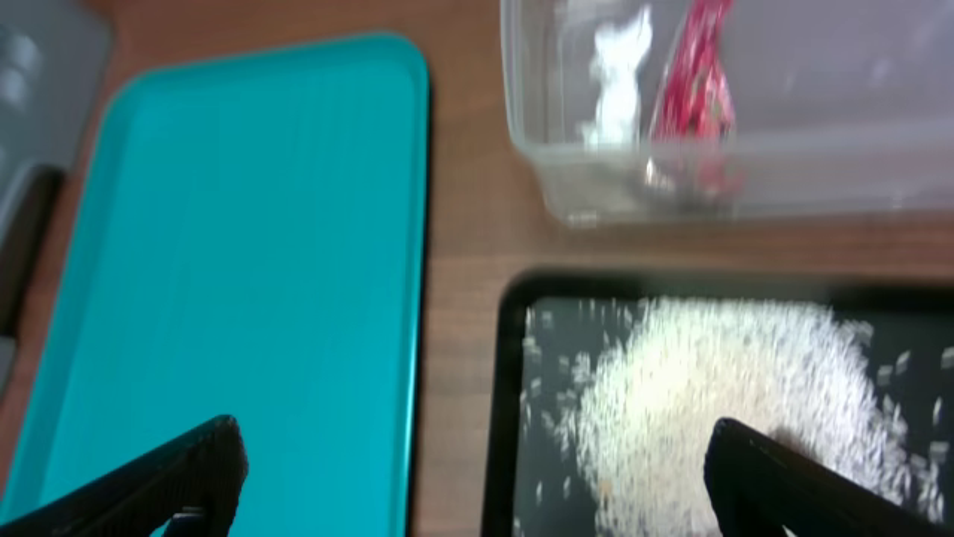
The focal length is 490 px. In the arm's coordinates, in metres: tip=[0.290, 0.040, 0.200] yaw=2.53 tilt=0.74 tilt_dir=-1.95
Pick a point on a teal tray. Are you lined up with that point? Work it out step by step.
Teal tray: pixel (240, 300)
Spot straight below the gripper: (545, 421)
Offset right in the image ≈ -0.222 m
Offset up in the image ≈ 0.082 m
Image right, in the arm's axes = (cos(yaw), sin(yaw)) = (cos(2.53), sin(2.53)) = (-0.819, 0.574)
Image up, in the arm's axes = (-sin(yaw), cos(yaw)) = (-0.574, -0.819)
Move = offset right × image right + offset up × image up = -0.222 × (-0.819, 0.574) + 0.082 × (-0.574, -0.819) = (0.135, -0.195) m
Goal = tip + move = (0.290, 0.040) + (0.135, -0.195) = (0.425, -0.155) m
Length of the move = √(0.135² + (-0.195)²) = 0.237 m
Lined up (within 0.02 m)? 0.237 ≥ 0.02, so no
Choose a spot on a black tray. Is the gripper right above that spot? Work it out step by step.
Black tray: pixel (905, 308)
Spot straight below the gripper: (545, 421)
Offset right in the image ≈ 0.196 m
Offset up in the image ≈ 0.060 m
Image right, in the arm's axes = (cos(yaw), sin(yaw)) = (cos(2.53), sin(2.53)) = (-0.819, 0.574)
Image up, in the arm's axes = (-sin(yaw), cos(yaw)) = (-0.574, -0.819)
Move = offset right × image right + offset up × image up = 0.196 × (-0.819, 0.574) + 0.060 × (-0.574, -0.819) = (-0.195, 0.063) m
Goal = tip + move = (0.290, 0.040) + (-0.195, 0.063) = (0.095, 0.103) m
Length of the move = √((-0.195)² + 0.063²) = 0.205 m
Lined up (within 0.02 m)? 0.205 ≥ 0.02, so no
